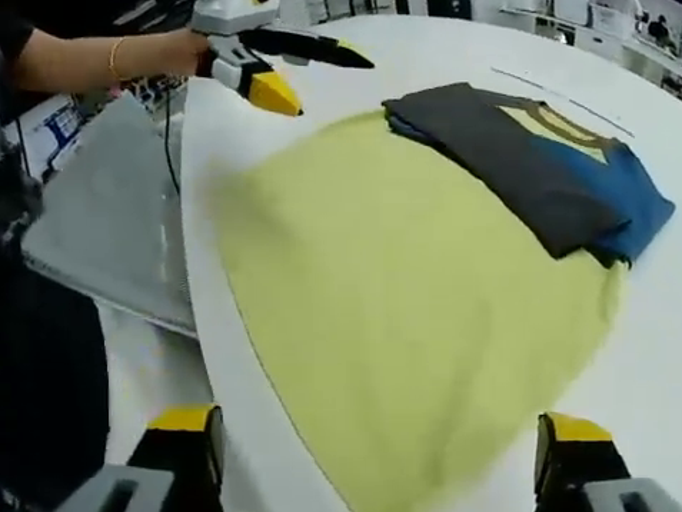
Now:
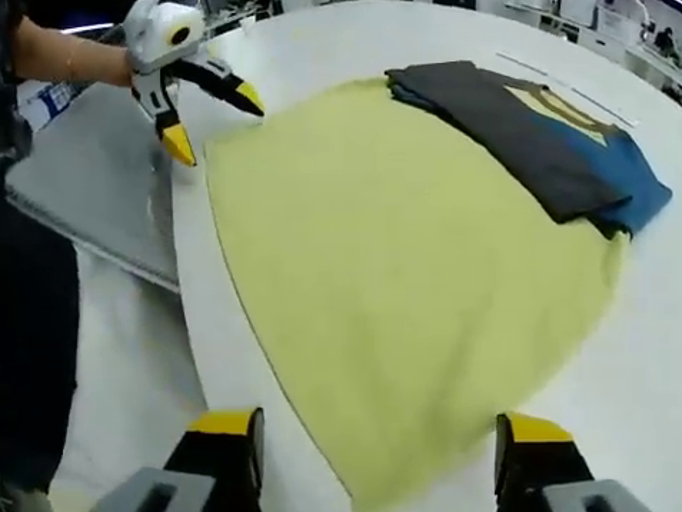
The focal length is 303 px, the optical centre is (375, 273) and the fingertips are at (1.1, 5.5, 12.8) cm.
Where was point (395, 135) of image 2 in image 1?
[393, 171]
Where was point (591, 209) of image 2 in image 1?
[588, 239]
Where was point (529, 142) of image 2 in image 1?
[527, 169]
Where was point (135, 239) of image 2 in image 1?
[151, 292]
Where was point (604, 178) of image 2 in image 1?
[603, 201]
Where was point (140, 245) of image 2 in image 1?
[157, 297]
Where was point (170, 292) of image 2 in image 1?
[189, 337]
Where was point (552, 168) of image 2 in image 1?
[550, 196]
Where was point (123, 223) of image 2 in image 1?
[139, 274]
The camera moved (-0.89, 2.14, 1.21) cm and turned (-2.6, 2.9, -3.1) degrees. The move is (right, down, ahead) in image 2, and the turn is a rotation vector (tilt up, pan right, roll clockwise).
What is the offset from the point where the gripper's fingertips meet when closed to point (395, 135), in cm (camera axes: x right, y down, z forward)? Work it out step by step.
Same point in image 1: (393, 171)
Lens distortion: too large to triangulate
Estimated depth ≈ 25.2 cm
Right of the camera ≈ 1.8 cm
Down from the camera ≈ -12.5 cm
From the fingertips = (right, down, depth) − fingertips = (1.8, -12.5, 25.2) − (1.1, 5.5, 12.8) = (0.7, -18.0, 12.4) cm
Would the fingertips close on that exact spot? no
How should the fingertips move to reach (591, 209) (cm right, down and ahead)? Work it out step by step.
Same point in image 1: (588, 239)
Lens distortion: too large to triangulate
Estimated depth ≈ 18.3 cm
Right of the camera ≈ 16.4 cm
Down from the camera ≈ -4.9 cm
From the fingertips = (right, down, depth) − fingertips = (16.4, -4.9, 18.3) − (1.1, 5.5, 12.8) = (15.3, -10.4, 5.5) cm
Would the fingertips close on that exact spot? no
